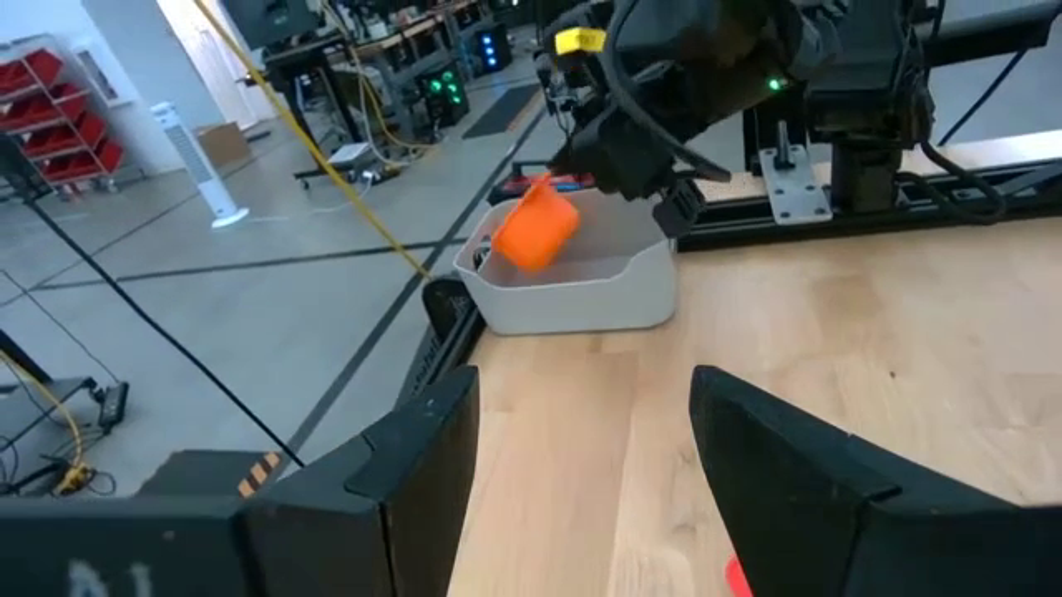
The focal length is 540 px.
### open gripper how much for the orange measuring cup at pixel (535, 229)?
About 5.9 cm

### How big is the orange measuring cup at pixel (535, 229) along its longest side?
About 8.4 cm

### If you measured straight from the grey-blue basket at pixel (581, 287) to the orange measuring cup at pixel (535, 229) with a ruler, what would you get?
About 7.9 cm

